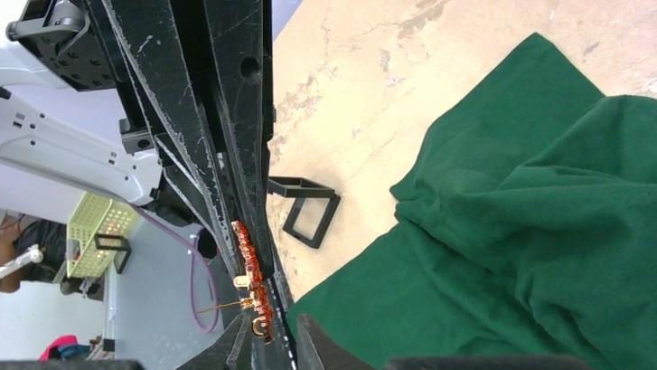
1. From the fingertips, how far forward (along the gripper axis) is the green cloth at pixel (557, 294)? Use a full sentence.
In the pointing direction, the distance still to close between the jaws and the green cloth is 0.031 m.
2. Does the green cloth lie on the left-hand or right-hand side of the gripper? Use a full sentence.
Relative to my fingers, the green cloth is on my right.
